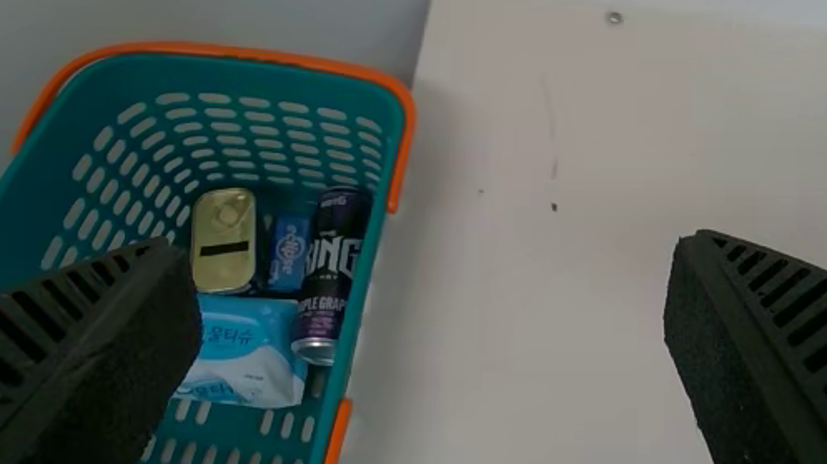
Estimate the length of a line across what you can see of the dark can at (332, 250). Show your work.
Physical size ≈ 15.9 cm
Endpoints: (305, 360), (348, 187)
Size in pixels = sqrt((348 - 305)^2 + (360 - 187)^2) = 178 px
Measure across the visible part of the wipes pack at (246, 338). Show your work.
Physical size ≈ 8.6 cm
Endpoints: (239, 403), (251, 299)
Size in pixels = sqrt((251 - 239)^2 + (403 - 299)^2) = 105 px
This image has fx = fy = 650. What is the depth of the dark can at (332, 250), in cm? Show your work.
Distance from the camera = focal length * physical size / size in pixels = 650 * 15.9 / 178 = 58.1 cm
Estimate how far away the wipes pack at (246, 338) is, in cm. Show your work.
Distance from the camera = focal length * physical size / size in pixels = 650 * 8.6 / 105 = 53.2 cm
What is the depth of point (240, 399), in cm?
53.9
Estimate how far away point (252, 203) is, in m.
0.598
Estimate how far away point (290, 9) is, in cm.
66.4
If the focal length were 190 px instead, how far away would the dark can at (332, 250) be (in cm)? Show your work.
Distance from the camera = focal length * physical size / size in pixels = 190 * 15.9 / 178 = 17.0 cm
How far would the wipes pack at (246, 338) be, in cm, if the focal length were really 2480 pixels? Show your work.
Distance from the camera = focal length * physical size / size in pixels = 2480 * 8.6 / 105 = 203.1 cm
